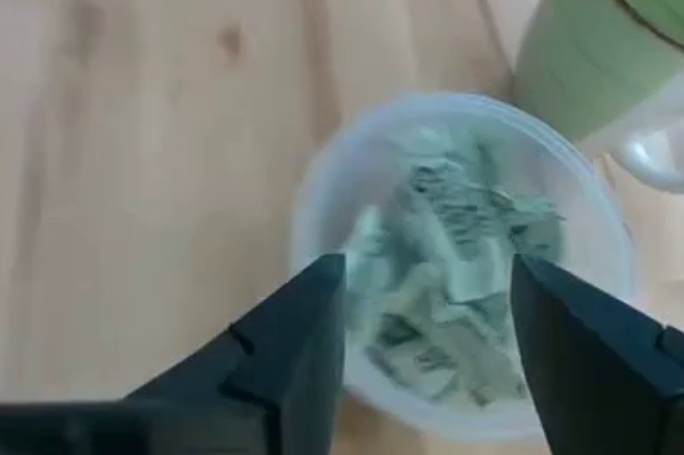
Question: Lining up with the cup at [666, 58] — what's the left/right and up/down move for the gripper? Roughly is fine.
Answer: 9 centimeters to the right; 2 centimeters up

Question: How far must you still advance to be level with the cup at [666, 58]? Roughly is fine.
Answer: 12 centimeters

